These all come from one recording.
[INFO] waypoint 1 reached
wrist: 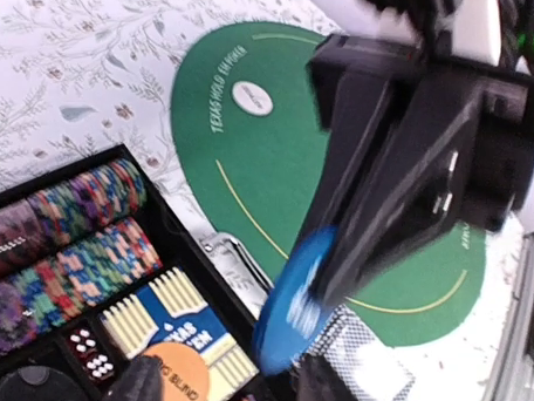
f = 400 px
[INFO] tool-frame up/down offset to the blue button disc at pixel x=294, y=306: up: 5 mm
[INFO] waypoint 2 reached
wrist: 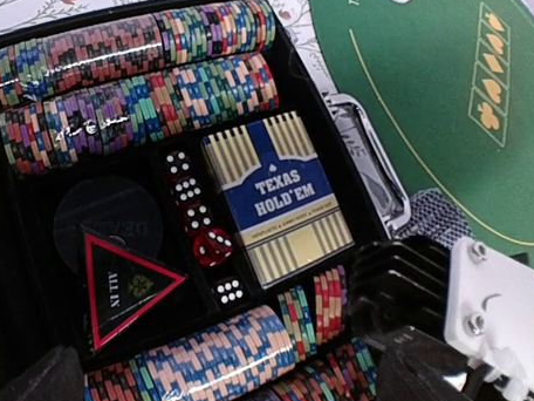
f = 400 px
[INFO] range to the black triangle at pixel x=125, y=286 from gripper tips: 111 mm
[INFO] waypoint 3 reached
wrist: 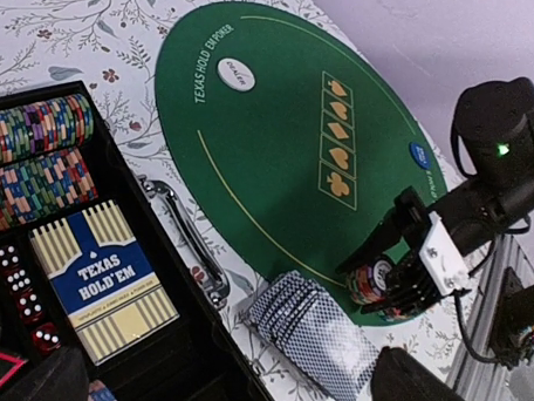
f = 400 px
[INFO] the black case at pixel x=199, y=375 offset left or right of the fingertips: left: 20 mm
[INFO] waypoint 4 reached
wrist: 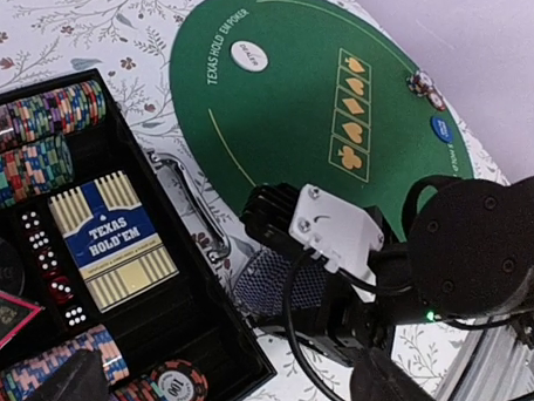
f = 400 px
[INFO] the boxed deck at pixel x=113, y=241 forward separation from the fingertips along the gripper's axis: 164 mm
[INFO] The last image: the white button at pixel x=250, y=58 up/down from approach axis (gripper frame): up: 7 mm
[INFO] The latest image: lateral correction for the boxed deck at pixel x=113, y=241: left
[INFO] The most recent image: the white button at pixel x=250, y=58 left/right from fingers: right: 24 mm
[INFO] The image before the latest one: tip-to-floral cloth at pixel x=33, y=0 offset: left: 207 mm; up: 93 mm; forward: 339 mm
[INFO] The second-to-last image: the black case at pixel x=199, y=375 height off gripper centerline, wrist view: down: 141 mm
